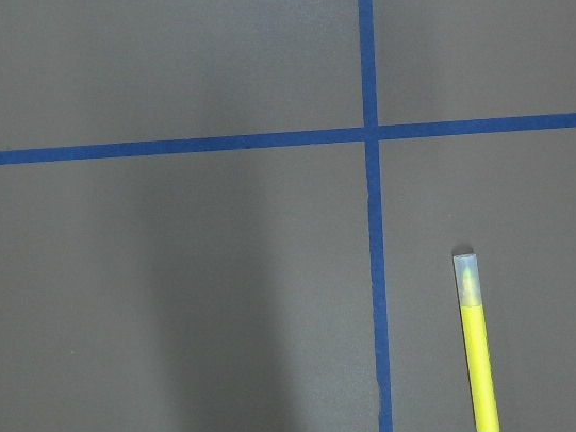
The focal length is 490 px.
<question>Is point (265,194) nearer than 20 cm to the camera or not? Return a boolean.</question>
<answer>False</answer>
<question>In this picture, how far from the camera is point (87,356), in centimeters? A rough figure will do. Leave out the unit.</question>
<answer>37</answer>
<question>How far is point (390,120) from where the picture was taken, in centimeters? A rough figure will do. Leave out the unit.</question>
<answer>35</answer>
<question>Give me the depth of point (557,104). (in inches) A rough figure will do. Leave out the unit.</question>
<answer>13</answer>
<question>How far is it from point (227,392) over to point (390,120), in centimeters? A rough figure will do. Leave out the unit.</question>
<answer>23</answer>
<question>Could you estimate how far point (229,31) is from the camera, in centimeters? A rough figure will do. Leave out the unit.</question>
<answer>36</answer>
